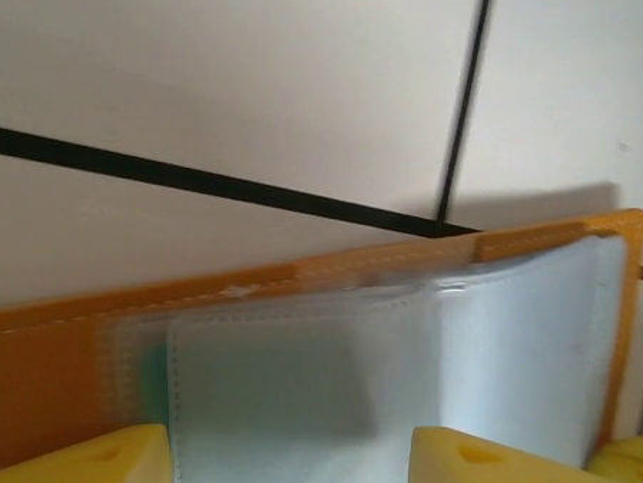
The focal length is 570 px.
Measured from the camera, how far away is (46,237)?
0.085 m

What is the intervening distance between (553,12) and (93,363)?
126 millimetres

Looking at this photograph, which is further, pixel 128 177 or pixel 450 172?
pixel 450 172

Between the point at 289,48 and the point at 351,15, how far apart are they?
0.015m

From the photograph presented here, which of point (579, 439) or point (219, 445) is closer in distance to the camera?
point (219, 445)

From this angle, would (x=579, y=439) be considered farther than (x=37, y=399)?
Yes

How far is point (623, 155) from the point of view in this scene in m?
0.157

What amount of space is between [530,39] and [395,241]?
0.058 m

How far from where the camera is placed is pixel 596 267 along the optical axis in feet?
0.459

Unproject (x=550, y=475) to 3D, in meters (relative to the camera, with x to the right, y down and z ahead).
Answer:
(0.030, 0.030, 0.075)

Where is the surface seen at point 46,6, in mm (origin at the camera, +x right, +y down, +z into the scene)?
(-41, -35, 81)

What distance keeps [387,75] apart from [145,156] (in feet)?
0.169

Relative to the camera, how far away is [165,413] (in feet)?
0.300

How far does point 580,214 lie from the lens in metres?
0.151

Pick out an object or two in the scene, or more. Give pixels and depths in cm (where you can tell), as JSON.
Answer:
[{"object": "clear sleeve", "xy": [298, 442]}, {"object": "teal card", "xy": [159, 373], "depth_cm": 9.0}]

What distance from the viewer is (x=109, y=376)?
8.8 centimetres

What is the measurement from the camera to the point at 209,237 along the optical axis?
9.9cm

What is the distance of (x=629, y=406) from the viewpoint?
176 mm
